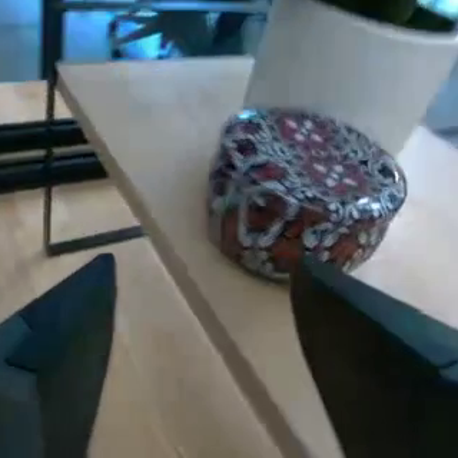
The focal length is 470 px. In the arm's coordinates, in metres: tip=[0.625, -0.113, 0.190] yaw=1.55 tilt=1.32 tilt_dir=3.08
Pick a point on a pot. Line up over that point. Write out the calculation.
Pot: pixel (345, 49)
Going straight down, the gripper lands: below the image
Gap right in the image ≈ 0.045 m
Gap up in the image ≈ 0.085 m
Image right, in the arm's axes = (cos(yaw), sin(yaw)) = (cos(1.55), sin(1.55)) = (0.021, 1.000)
Image up, in the arm's axes = (-sin(yaw), cos(yaw)) = (-1.000, 0.021)
Move = gap right · image right + gap up · image up = 0.045 · (0.021, 1.000) + 0.085 · (-1.000, 0.021) = (-0.084, 0.047) m
Goal = tip + move = (0.625, -0.113) + (-0.084, 0.047) = (0.541, -0.066) m
Length of the move = √((-0.084)² + 0.047²) = 0.096 m
Lined up before the move (within 0.02 m)? 0.096 ≥ 0.02, so no
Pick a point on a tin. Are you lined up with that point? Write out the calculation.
Tin: pixel (304, 193)
Going straight down, the gripper lands: below the image
Gap right in the image ≈ 0.026 m
Gap up in the image ≈ 0.031 m
Image right, in the arm's axes = (cos(yaw), sin(yaw)) = (cos(1.55), sin(1.55)) = (0.021, 1.000)
Image up, in the arm's axes = (-sin(yaw), cos(yaw)) = (-1.000, 0.021)
Move = gap right · image right + gap up · image up = 0.026 · (0.021, 1.000) + 0.031 · (-1.000, 0.021) = (-0.030, 0.027) m
Goal = tip + move = (0.625, -0.113) + (-0.030, 0.027) = (0.595, -0.086) m
Length of the move = √((-0.030)² + 0.027²) = 0.040 m
Lined up (within 0.02 m)? 0.040 ≥ 0.02, so no
